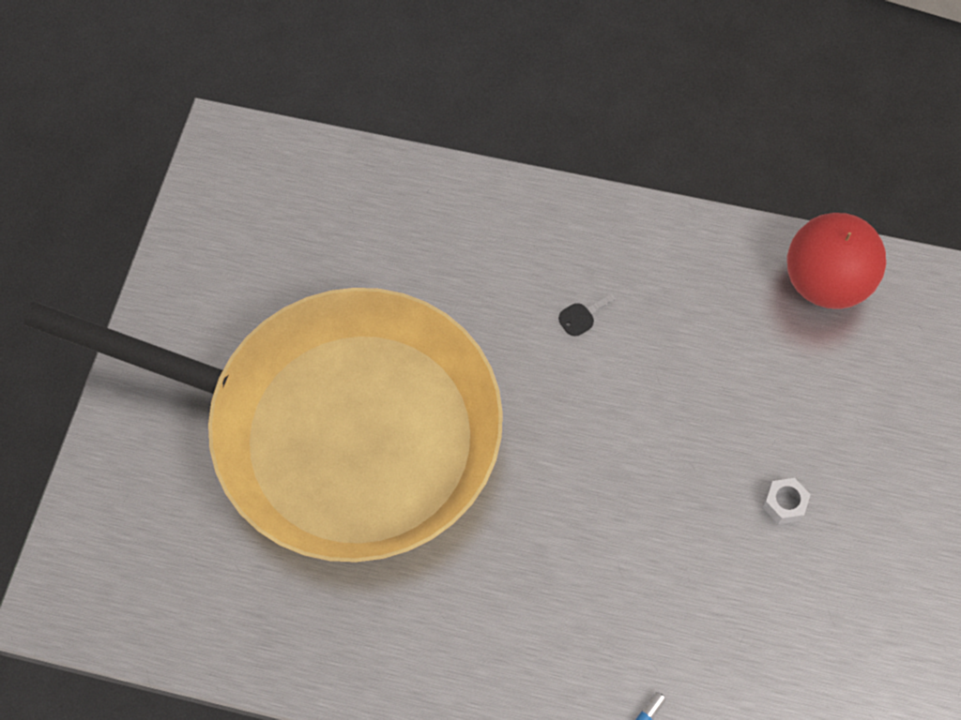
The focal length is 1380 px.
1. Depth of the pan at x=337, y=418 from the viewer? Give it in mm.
1166 mm
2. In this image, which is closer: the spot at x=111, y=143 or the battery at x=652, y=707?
the battery at x=652, y=707
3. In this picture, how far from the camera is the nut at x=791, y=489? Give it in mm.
1132 mm
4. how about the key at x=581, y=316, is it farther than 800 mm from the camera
yes
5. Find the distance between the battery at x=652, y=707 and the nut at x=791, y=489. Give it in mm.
215 mm
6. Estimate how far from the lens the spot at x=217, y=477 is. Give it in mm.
1150 mm
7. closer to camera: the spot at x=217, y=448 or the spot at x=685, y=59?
the spot at x=217, y=448
